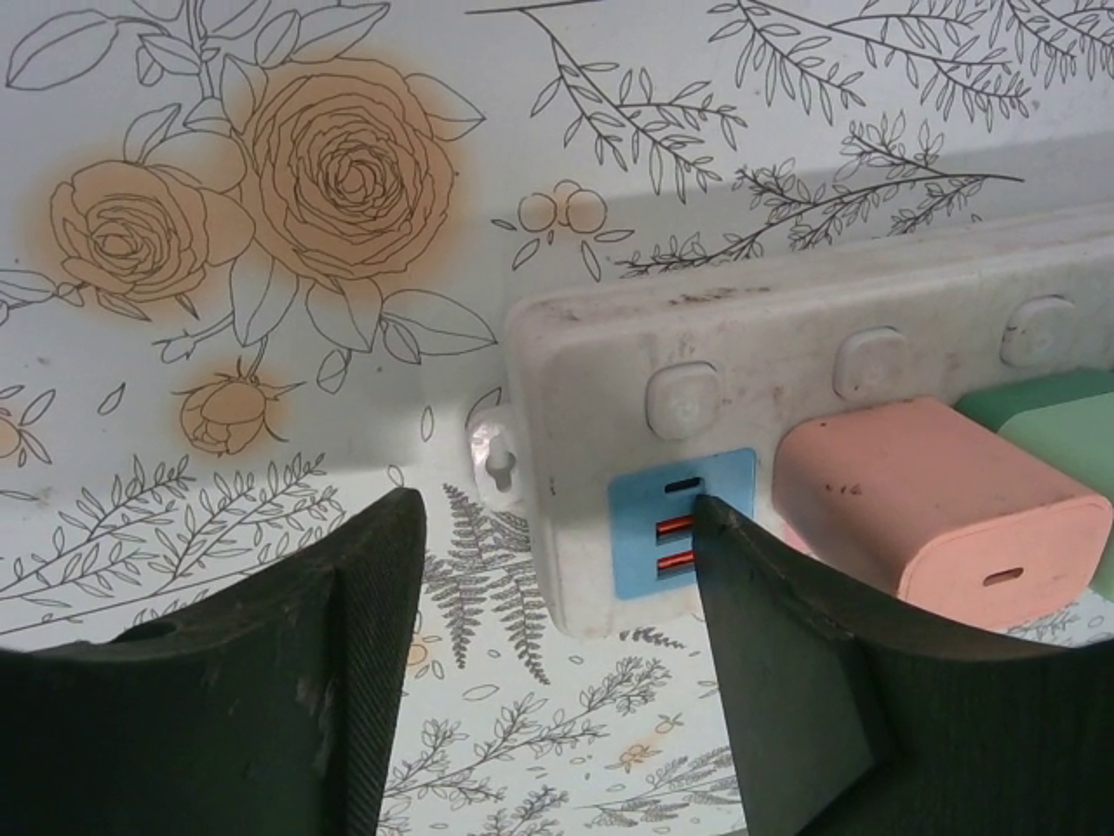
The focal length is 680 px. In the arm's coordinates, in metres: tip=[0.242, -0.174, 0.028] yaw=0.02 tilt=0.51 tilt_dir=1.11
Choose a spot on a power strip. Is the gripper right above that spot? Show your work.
Power strip: at (644, 378)
Spot straight below the gripper: (556, 505)
Offset right in the picture ≈ 0.016 m
Offset up in the picture ≈ 0.032 m
Picture right, in the arm's axes = (cos(yaw), sin(yaw)) = (cos(0.02), sin(0.02)) = (1.000, 0.020)
Picture up, in the arm's axes = (-sin(yaw), cos(yaw)) = (-0.020, 1.000)
Move = offset right · picture right + offset up · picture up = 0.016 · (1.000, 0.020) + 0.032 · (-0.020, 1.000) = (0.015, 0.032) m
New position = tip + move = (0.242, -0.174) + (0.015, 0.032) = (0.257, -0.142) m
Distance to move = √(0.015² + 0.032²) = 0.035 m
Lined up (within 0.02 m)? 0.035 ≥ 0.02, so no
